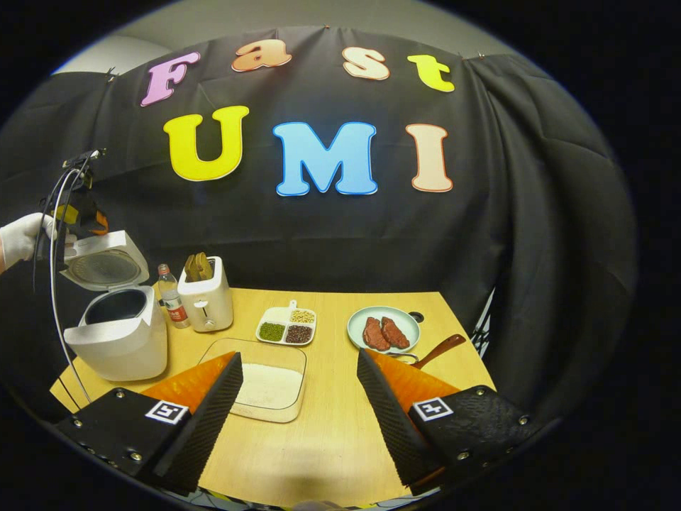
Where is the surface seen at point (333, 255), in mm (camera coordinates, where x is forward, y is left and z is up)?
(829, 26, 1)

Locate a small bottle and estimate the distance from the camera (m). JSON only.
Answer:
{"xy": [171, 297], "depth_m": 0.464}

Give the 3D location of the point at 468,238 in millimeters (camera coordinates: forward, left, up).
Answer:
(827, -528, 78)

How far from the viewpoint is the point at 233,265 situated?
0.79 m

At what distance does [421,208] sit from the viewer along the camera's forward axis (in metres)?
0.80

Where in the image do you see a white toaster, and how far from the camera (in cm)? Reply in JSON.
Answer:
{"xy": [205, 297], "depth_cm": 46.9}

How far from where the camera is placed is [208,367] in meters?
0.10

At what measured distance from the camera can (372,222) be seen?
0.80 metres

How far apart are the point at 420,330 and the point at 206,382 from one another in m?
0.62

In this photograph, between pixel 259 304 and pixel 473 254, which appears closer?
pixel 259 304

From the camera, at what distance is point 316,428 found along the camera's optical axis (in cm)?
30.5

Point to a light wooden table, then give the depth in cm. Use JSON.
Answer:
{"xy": [333, 426], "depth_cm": 31.2}

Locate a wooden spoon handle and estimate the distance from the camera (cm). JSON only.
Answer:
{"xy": [438, 350], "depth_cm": 35.1}

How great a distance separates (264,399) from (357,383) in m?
0.20

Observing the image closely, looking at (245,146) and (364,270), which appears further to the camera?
(364,270)

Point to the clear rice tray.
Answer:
(270, 389)

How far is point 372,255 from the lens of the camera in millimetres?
845

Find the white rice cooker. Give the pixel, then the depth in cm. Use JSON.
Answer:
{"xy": [117, 337], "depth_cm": 24.3}

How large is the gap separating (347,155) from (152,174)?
0.72m

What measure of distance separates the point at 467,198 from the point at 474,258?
274 millimetres

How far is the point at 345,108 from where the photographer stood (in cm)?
65.1

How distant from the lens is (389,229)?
819mm
